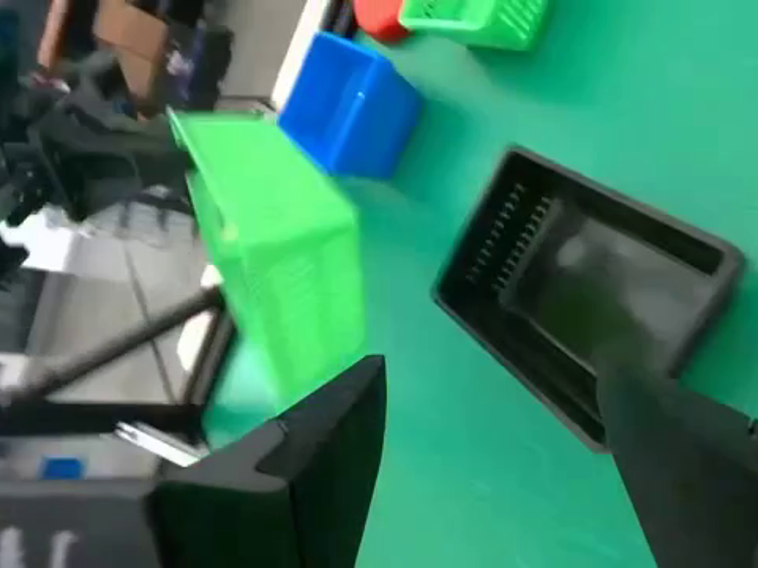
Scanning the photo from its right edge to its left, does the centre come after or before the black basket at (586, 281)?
after
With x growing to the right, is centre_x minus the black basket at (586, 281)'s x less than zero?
yes
